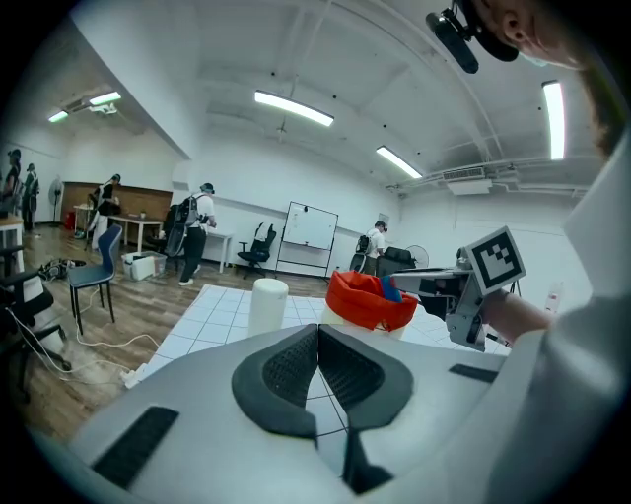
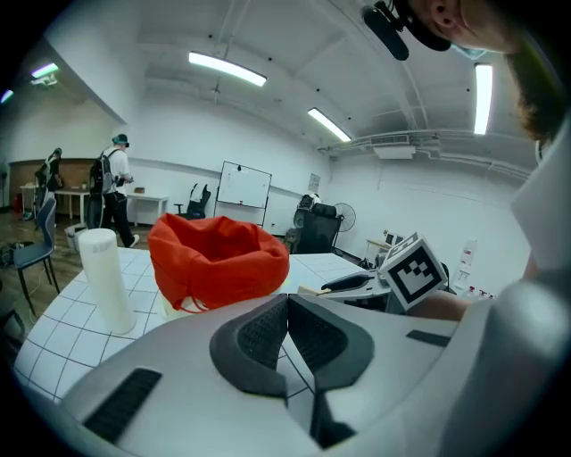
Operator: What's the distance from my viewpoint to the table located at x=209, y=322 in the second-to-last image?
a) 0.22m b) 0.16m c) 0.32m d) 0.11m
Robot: c
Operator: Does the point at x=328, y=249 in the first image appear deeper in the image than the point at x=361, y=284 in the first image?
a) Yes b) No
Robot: a
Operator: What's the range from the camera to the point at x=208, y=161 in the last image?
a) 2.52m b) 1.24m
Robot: a
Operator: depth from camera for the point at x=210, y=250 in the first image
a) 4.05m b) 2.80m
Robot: b
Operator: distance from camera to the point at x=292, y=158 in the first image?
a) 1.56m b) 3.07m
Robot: b
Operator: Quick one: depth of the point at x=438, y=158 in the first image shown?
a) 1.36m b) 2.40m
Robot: b
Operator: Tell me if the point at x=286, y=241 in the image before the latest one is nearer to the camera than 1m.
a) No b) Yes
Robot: a
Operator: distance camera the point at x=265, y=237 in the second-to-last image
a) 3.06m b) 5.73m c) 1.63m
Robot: a
